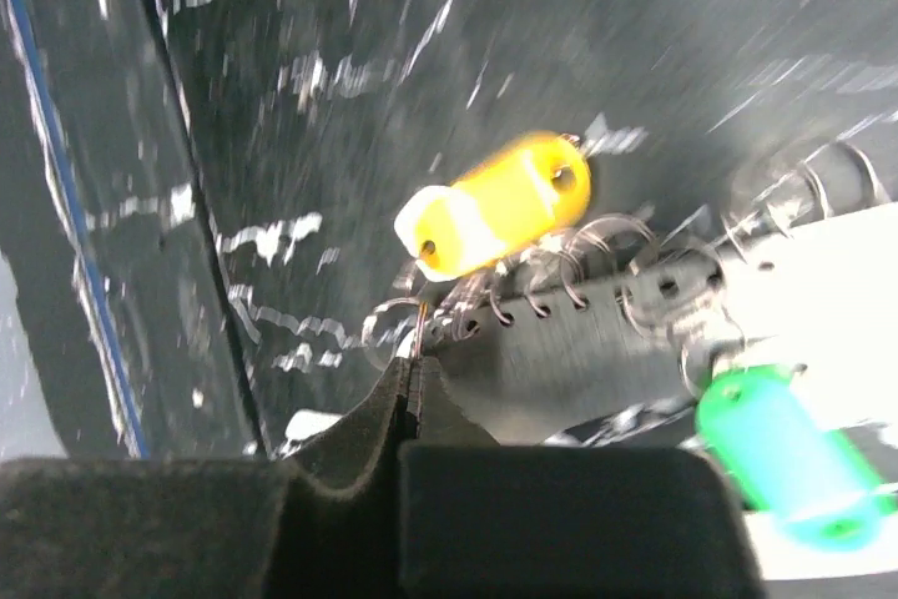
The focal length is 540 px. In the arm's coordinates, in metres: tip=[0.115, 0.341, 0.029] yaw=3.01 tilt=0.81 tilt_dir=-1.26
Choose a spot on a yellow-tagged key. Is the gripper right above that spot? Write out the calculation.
Yellow-tagged key: pixel (472, 221)
Going straight down, the gripper lands at: (432, 358)
Offset right in the image ≈ 0.018 m
Offset up in the image ≈ 0.040 m
Image right, in the arm's axes = (cos(yaw), sin(yaw)) = (cos(3.01), sin(3.01)) = (-0.991, 0.131)
Image up, in the arm's axes = (-sin(yaw), cos(yaw)) = (-0.131, -0.991)
Move = offset right * image right + offset up * image up = 0.018 * (-0.991, 0.131) + 0.040 * (-0.131, -0.991) = (-0.023, -0.037) m
Target = tip + move = (0.115, 0.341) + (-0.023, -0.037) = (0.092, 0.304) m
Distance to move = sqrt((-0.023)^2 + (-0.037)^2) = 0.044 m
Lined up (within 0.02 m)? 0.044 >= 0.02, so no
